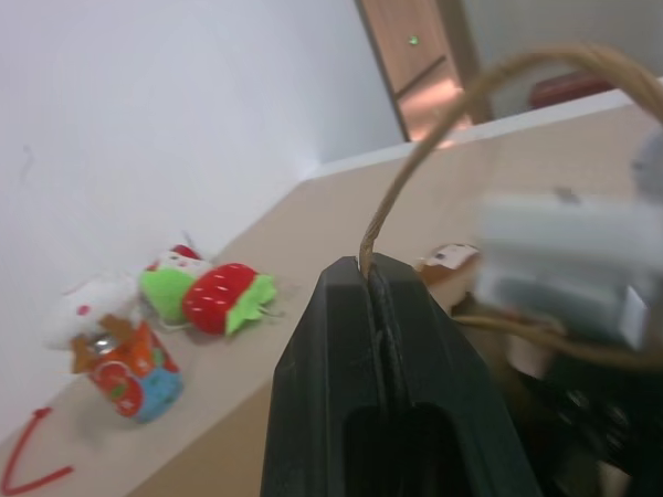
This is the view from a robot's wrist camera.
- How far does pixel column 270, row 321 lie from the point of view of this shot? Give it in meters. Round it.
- approximately 0.46 meters
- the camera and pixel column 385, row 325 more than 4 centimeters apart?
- yes
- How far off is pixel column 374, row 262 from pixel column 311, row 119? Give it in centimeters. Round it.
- approximately 88 centimeters
